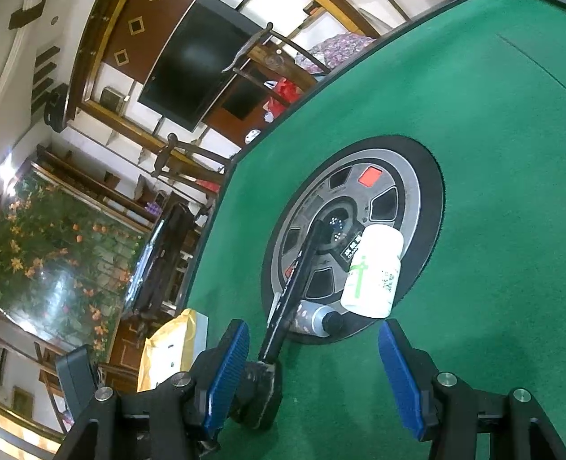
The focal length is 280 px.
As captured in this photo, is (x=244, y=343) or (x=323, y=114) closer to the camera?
(x=244, y=343)

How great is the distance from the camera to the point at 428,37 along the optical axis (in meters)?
0.29

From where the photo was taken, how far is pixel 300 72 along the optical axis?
4.407 ft

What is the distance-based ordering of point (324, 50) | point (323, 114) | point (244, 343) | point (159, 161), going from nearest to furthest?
point (244, 343)
point (323, 114)
point (159, 161)
point (324, 50)

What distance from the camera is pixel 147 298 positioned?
159.4 centimetres

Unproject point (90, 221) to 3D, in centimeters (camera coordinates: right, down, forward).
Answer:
(-240.4, -16.9, 284.8)

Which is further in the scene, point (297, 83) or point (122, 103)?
point (122, 103)

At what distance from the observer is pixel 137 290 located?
159.2cm

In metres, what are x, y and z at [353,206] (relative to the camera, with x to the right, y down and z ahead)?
(0.063, -0.022, 0.243)

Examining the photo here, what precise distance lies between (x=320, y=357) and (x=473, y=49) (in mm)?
351

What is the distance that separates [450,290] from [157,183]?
3.62 m

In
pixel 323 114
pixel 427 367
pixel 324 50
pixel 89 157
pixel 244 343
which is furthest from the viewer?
pixel 89 157

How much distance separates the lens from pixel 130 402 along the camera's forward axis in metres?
0.06

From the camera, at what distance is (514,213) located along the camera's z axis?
118 millimetres

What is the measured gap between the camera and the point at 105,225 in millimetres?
2964

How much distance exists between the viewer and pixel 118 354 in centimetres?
238.4

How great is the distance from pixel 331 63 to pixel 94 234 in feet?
10.18

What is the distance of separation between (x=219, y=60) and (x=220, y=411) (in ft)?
7.78

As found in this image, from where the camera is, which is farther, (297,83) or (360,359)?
(297,83)

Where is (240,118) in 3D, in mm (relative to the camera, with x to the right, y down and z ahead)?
(-419, -1056, 2458)

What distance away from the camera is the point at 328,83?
48.5 cm

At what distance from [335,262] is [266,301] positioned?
0.10 meters

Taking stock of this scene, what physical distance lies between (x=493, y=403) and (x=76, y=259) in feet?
11.67
